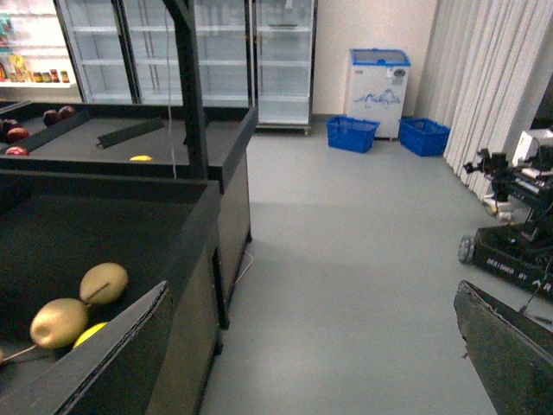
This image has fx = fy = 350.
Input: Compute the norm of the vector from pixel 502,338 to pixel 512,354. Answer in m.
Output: Around 0.004 m
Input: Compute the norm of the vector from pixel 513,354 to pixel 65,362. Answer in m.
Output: Around 0.097 m
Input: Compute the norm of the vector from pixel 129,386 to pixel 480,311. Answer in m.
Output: Around 0.088 m
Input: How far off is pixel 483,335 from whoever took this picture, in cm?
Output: Around 8.7 cm
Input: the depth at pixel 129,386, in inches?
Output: Around 3.1 in
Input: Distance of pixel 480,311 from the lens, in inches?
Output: Around 3.4 in
